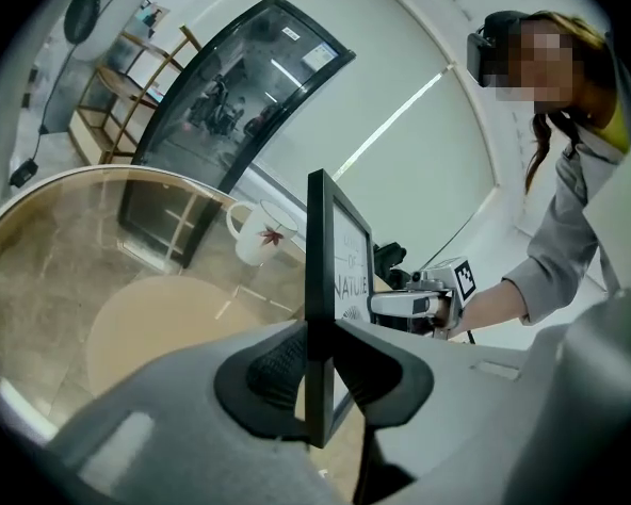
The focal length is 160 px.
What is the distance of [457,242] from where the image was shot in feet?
6.023

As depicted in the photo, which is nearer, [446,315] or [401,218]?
[446,315]

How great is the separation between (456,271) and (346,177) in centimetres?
120.3

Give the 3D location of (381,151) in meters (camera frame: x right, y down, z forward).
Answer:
(0.546, -0.831, 1.138)

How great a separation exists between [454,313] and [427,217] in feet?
6.008

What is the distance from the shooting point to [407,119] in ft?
3.305

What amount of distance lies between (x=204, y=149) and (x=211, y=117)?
10.1 cm

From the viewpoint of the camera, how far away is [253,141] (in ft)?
1.350

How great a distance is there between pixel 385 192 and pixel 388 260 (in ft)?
2.231

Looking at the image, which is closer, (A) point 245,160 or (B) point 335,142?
(A) point 245,160

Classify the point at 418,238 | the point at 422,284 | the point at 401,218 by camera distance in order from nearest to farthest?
the point at 422,284, the point at 401,218, the point at 418,238

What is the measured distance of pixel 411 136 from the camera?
3.586 ft

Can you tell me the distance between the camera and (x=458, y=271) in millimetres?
193

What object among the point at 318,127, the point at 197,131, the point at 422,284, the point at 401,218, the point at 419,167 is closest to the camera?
the point at 422,284

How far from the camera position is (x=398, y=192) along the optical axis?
1357 millimetres

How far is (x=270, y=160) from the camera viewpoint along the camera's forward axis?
104.8 centimetres

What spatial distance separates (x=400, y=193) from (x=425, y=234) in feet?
2.361

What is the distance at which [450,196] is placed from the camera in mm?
1491

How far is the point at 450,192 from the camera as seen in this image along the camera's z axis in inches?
57.49

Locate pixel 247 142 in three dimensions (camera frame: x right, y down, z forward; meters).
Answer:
(-0.209, -0.336, 0.410)

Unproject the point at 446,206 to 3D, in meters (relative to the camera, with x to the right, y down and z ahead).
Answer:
(1.547, -0.530, 1.551)

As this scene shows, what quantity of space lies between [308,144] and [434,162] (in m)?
1.260
